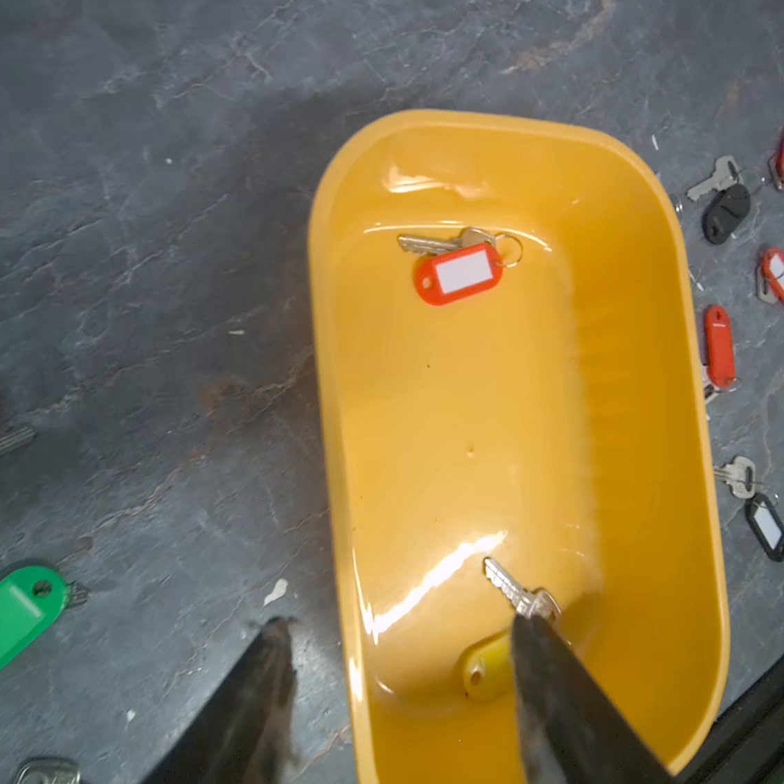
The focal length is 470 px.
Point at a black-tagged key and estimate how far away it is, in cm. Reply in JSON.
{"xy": [728, 208], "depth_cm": 30.9}
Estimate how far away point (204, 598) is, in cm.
18.9
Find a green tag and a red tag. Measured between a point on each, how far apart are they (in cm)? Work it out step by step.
Green tag: at (17, 609), depth ≈ 16.4 cm
Red tag: at (715, 318), depth ≈ 29.9 cm
Gap in the image plane ≈ 35.5 cm
Depth gap = 29.9 − 16.4 = 13.5 cm
Distance = √(gap in the image plane² + depth gap²) = √(35.5² + 13.5²) = 38.0 cm
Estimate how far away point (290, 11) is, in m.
0.218
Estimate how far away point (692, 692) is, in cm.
19.4
